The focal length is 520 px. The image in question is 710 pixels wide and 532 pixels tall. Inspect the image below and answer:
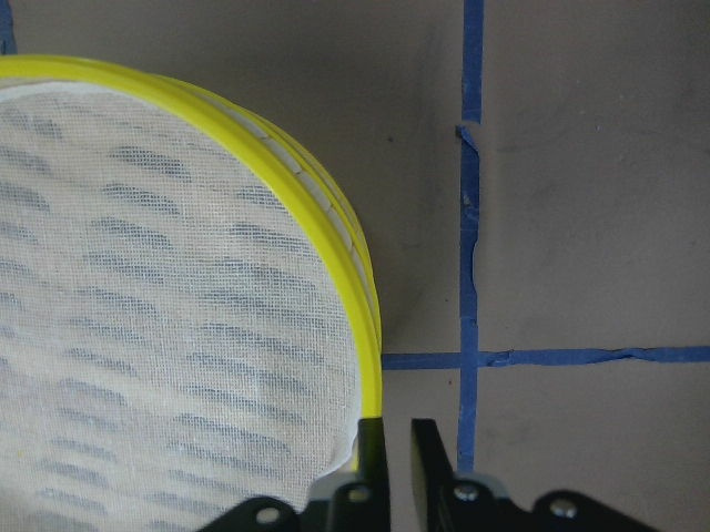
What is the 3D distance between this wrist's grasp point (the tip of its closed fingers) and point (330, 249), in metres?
0.07

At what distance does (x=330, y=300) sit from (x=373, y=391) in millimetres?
46

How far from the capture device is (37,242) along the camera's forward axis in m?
0.20

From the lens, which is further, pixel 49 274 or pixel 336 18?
pixel 336 18

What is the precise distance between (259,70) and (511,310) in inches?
7.45

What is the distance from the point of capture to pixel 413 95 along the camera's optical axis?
268 millimetres

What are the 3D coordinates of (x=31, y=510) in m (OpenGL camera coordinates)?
(-0.142, -0.107, -0.224)

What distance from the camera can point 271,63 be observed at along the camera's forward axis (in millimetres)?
266

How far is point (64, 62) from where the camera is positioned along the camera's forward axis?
0.16m

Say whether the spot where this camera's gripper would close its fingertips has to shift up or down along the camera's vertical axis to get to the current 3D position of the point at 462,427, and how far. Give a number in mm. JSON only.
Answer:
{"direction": "down", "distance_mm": 38}

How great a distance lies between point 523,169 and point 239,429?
0.630 feet

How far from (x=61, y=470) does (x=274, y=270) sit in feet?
0.43

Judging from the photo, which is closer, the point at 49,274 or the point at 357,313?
the point at 357,313

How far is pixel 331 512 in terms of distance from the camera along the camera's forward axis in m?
0.11

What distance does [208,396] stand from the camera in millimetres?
211

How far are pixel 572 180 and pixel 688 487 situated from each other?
20.5cm

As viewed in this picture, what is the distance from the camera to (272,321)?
0.665 ft

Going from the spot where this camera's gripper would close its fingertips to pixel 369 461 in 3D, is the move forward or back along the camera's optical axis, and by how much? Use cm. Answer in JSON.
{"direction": "back", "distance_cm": 2.9}

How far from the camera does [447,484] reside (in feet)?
0.38

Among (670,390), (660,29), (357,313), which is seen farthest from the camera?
(670,390)

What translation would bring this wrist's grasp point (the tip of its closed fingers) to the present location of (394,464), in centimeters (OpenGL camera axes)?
(1.1, -6.3, -15.3)

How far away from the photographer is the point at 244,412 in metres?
0.21

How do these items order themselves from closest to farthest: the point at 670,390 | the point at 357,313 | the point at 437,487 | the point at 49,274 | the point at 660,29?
the point at 437,487, the point at 357,313, the point at 49,274, the point at 660,29, the point at 670,390

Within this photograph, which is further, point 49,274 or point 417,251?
point 417,251

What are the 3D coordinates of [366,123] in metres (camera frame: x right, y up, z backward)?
(0.005, 0.075, -0.272)

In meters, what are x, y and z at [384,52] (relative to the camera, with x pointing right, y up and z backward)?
(0.014, 0.109, -0.264)

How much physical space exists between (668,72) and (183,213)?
0.25m
